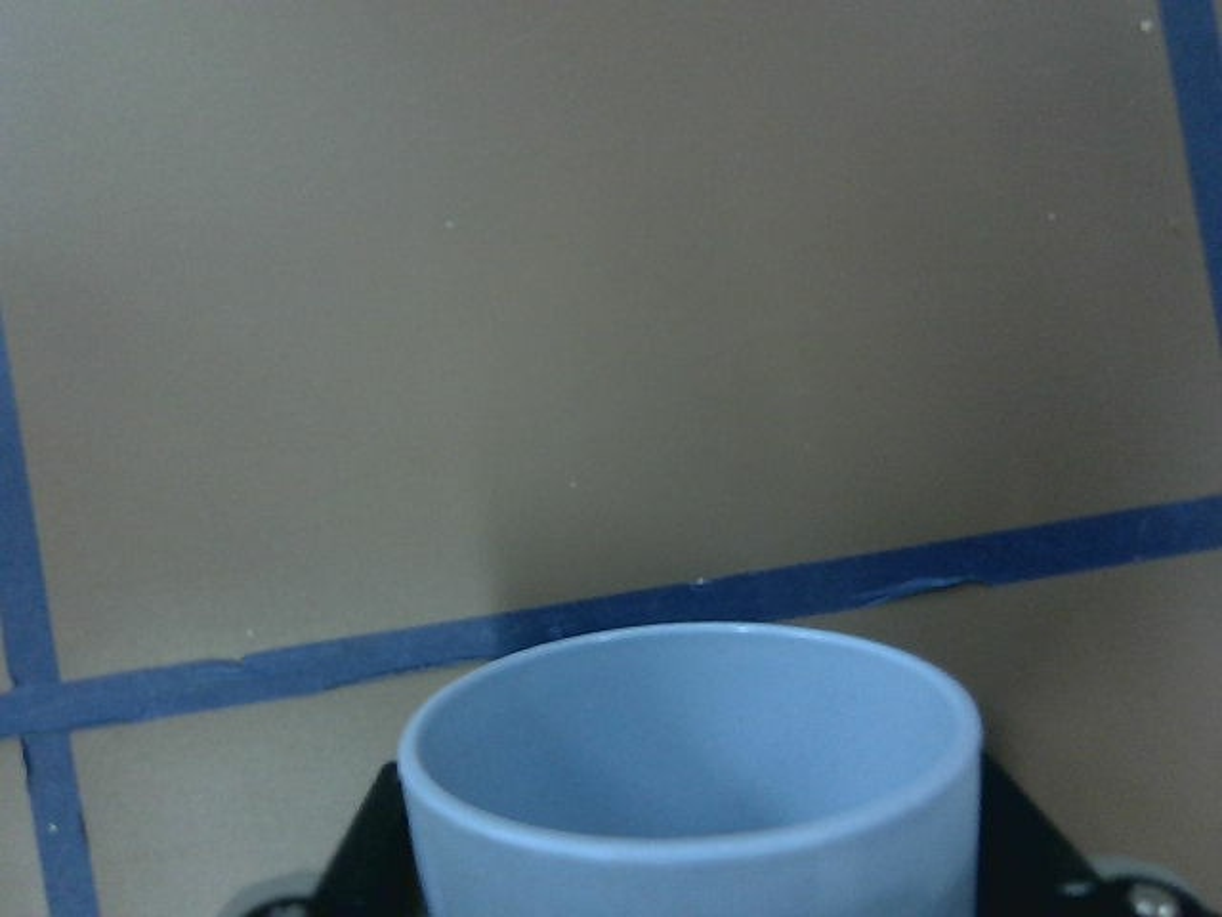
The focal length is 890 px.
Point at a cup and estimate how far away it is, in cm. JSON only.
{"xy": [663, 768], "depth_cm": 15.6}
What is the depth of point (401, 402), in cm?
16.7
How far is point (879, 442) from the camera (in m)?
0.164
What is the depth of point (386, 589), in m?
0.167
